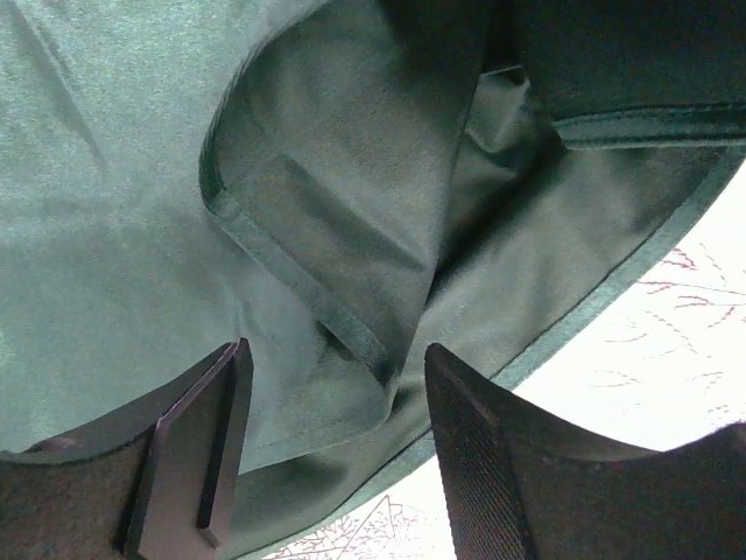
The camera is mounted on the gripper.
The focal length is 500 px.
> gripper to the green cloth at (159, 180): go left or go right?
Left
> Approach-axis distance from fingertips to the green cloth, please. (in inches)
2.7 inches
